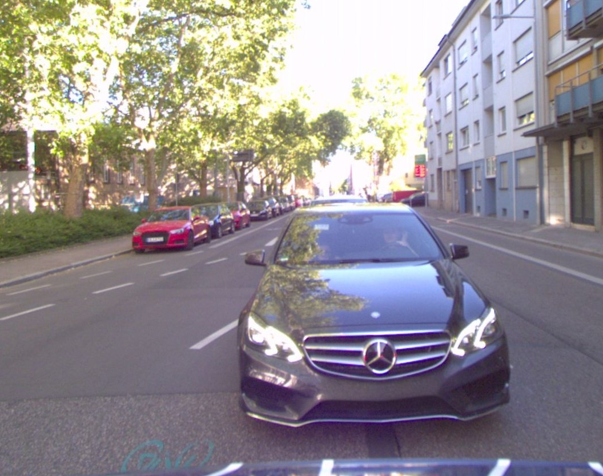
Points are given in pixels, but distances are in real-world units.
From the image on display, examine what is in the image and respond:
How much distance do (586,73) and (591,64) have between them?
1.42 ft

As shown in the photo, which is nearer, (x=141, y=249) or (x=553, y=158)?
(x=141, y=249)

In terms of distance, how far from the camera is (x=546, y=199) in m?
20.6

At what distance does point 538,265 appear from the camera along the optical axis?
11.6 m

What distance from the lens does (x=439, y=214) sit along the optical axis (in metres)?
35.8

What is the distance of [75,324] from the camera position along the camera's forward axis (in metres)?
7.56

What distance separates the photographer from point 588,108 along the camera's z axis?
1408 cm

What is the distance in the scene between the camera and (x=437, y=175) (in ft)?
143

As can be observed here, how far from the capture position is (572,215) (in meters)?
18.4

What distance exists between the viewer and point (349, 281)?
425 centimetres

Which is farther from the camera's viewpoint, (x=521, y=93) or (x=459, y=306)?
(x=521, y=93)

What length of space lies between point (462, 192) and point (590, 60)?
19.0 m

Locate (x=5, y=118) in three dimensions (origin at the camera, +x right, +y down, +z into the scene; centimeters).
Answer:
(-2279, -943, 4125)

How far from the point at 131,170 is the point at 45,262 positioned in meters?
49.8

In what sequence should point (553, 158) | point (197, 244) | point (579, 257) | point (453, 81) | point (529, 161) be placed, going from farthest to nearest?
point (453, 81) > point (529, 161) > point (553, 158) > point (197, 244) > point (579, 257)

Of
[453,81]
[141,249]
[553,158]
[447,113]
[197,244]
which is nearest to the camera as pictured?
[141,249]

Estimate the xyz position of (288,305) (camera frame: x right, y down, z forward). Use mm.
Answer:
(-75, 476, 3793)

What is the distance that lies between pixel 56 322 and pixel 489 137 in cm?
2632

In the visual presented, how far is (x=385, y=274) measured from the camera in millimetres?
4410

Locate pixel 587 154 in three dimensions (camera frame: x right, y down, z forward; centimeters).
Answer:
(997, -288, 1729)

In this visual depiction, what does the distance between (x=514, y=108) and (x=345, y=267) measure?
2092 centimetres

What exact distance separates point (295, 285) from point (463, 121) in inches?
1273

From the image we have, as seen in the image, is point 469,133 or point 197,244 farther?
point 469,133
